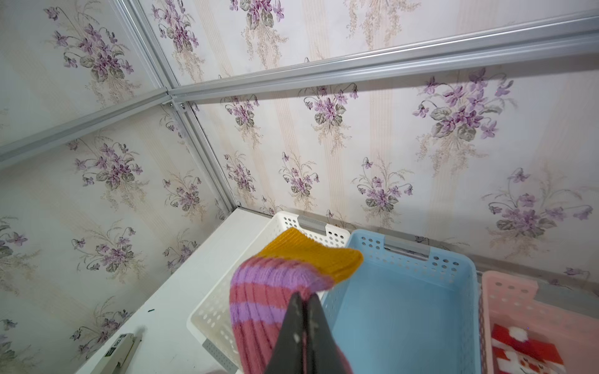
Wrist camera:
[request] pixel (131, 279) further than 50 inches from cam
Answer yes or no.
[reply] No
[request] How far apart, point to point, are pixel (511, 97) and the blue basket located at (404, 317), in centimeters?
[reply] 36.3 centimeters
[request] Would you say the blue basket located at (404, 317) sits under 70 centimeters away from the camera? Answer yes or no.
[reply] Yes
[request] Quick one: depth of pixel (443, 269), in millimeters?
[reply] 388 millimeters
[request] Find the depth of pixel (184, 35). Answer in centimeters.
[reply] 47.3 centimeters
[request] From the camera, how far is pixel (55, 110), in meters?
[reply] 0.415 meters
